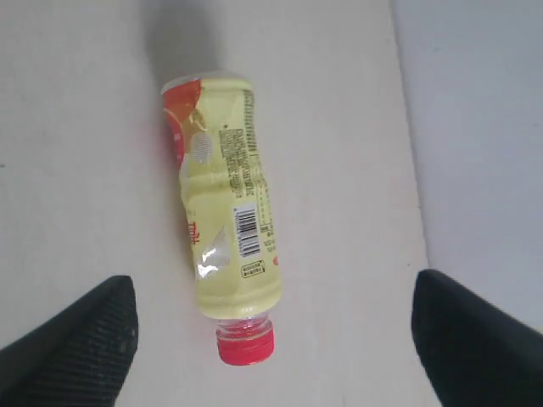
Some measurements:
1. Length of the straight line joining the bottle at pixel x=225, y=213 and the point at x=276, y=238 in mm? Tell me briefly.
Roughly 101 millimeters.
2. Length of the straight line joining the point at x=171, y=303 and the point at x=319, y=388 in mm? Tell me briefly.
Roughly 165 millimeters.
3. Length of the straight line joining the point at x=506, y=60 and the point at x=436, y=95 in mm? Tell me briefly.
Roughly 76 millimeters.
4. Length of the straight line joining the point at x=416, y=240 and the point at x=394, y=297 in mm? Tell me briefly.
Roughly 68 millimeters.
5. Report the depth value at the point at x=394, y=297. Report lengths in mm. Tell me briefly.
Depth: 433 millimeters.
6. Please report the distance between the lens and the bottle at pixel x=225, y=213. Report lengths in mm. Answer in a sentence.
It's roughly 271 millimeters from the lens.
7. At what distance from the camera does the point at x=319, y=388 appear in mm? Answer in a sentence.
It's about 377 millimeters away.
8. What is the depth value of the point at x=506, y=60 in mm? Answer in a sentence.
It's roughly 348 millimeters from the lens.
